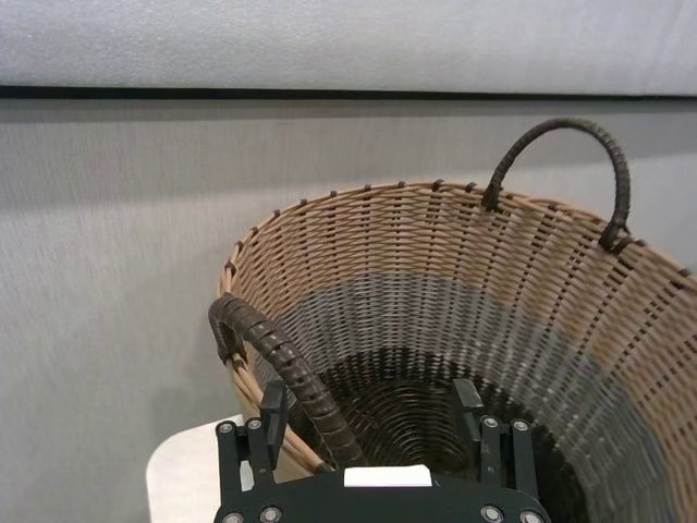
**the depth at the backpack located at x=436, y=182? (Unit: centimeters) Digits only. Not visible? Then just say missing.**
missing

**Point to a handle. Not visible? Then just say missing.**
x=278, y=353

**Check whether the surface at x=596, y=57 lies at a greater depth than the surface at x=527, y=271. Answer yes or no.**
Yes

